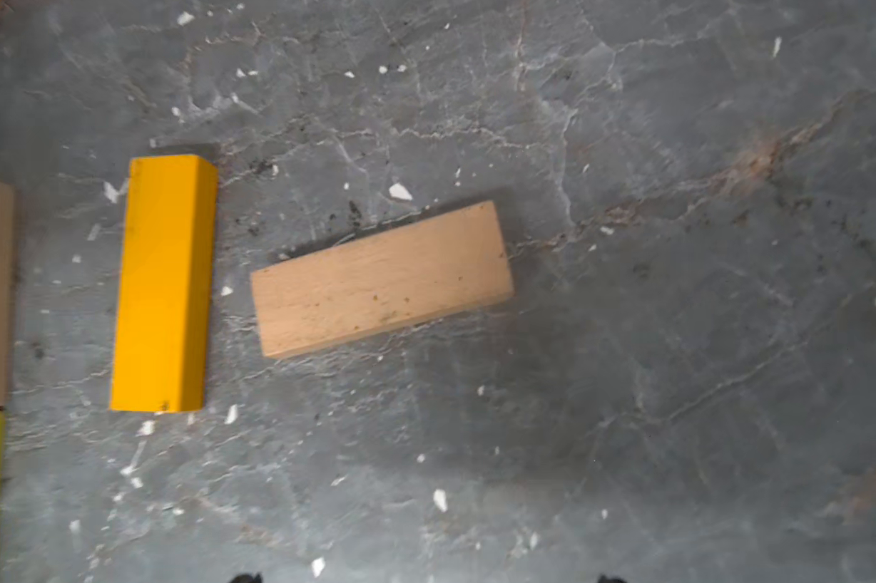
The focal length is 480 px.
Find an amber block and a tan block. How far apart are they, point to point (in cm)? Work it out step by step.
Amber block: at (162, 282), depth ≈ 18.0 cm
Tan block: at (382, 280), depth ≈ 16.6 cm
Offset across the image ≈ 8.4 cm
Depth offset = 18.0 - 16.6 = 1.4 cm
Distance = √(offset across the image² + depth offset²) = √(8.4² + 1.4²) = 8.5 cm
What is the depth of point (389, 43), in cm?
18.9
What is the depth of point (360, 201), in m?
0.185
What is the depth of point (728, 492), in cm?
15.3
